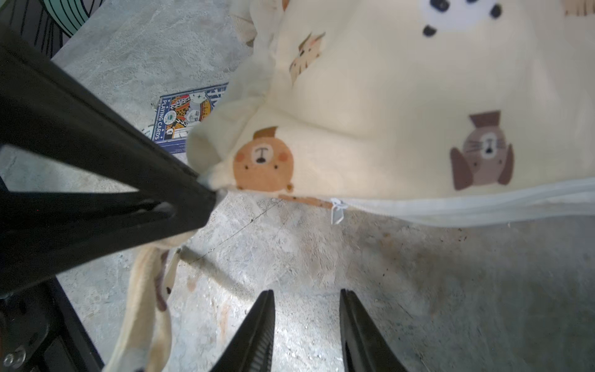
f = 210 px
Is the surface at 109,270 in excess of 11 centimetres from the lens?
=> yes
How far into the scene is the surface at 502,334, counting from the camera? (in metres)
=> 0.14
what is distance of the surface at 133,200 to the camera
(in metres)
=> 0.08
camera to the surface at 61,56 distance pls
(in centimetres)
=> 35
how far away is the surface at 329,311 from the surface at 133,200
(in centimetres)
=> 15
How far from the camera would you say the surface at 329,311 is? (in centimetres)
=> 16
